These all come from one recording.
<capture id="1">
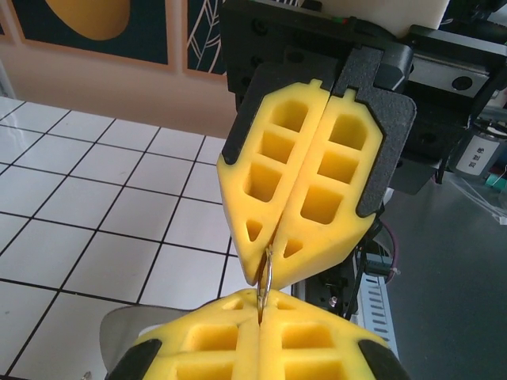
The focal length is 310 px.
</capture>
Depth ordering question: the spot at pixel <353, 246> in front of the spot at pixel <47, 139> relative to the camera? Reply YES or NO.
YES
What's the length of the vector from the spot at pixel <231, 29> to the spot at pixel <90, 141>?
0.585m
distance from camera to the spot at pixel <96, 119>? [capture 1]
0.669m
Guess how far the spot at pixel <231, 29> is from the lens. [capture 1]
0.120m
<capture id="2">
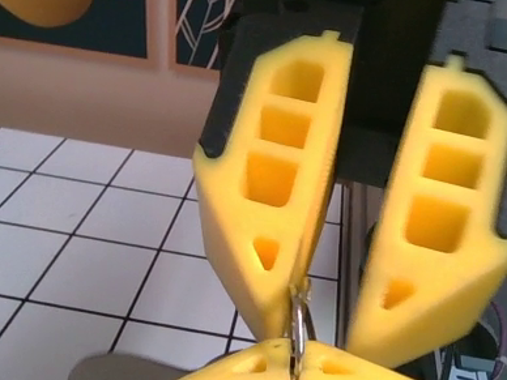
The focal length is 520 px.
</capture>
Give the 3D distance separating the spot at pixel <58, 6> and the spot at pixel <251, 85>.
0.709m
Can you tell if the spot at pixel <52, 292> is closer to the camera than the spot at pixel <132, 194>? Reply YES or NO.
YES
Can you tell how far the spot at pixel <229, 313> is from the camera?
0.510m
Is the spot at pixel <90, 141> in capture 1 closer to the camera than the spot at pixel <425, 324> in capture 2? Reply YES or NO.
NO
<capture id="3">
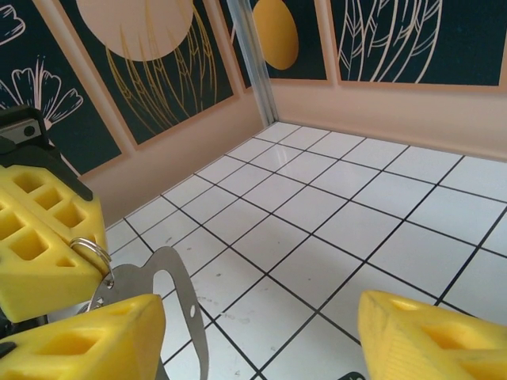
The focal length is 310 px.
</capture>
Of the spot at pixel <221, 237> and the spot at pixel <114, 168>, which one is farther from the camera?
The spot at pixel <114, 168>
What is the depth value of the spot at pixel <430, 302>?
0.358m
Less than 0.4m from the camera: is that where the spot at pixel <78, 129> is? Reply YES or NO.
NO
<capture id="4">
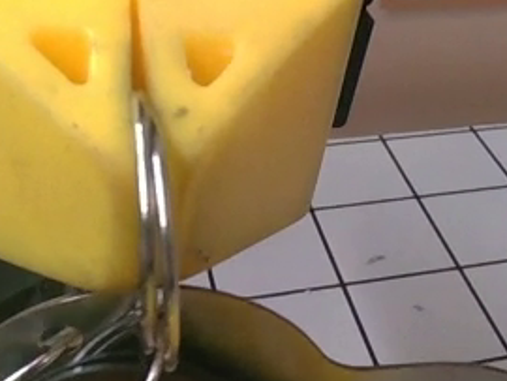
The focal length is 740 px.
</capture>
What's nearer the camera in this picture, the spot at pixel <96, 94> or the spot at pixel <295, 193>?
The spot at pixel <96, 94>
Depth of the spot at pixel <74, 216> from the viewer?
0.066m
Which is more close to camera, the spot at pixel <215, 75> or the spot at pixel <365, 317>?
The spot at pixel <215, 75>
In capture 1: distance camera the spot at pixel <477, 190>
0.665m
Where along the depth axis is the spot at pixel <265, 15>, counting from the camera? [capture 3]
0.787m
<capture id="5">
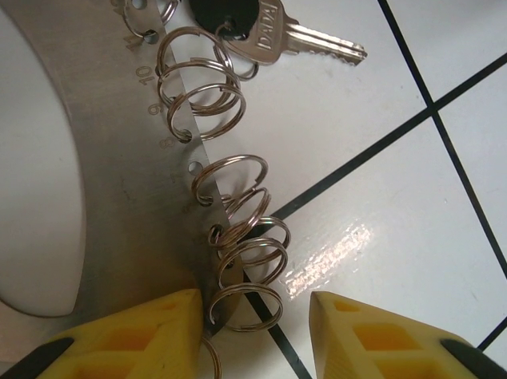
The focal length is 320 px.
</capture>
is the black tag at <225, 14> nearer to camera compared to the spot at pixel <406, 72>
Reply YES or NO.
YES
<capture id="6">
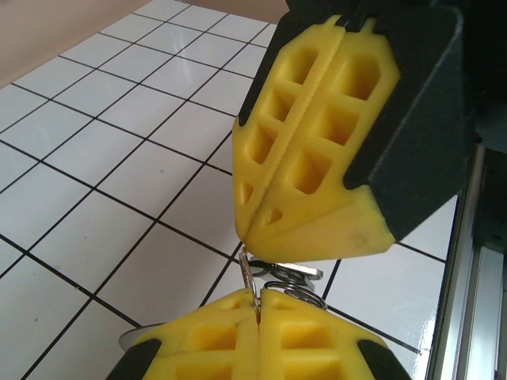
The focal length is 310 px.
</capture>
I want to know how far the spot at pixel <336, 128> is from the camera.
0.079m
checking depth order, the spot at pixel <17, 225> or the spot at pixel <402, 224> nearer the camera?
The spot at pixel <402, 224>
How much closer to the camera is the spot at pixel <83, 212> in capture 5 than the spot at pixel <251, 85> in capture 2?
0.022m
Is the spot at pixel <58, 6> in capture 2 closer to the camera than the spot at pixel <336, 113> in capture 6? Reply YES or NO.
NO
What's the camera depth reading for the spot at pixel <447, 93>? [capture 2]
0.106m
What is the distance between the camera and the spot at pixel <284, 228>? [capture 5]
0.107m
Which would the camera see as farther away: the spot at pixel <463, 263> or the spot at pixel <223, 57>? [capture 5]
The spot at pixel <463, 263>
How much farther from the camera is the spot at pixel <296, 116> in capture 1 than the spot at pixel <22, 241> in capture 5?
0.022m
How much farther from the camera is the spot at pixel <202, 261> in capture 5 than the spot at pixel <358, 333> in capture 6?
0.033m
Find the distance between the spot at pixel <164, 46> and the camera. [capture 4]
0.069m
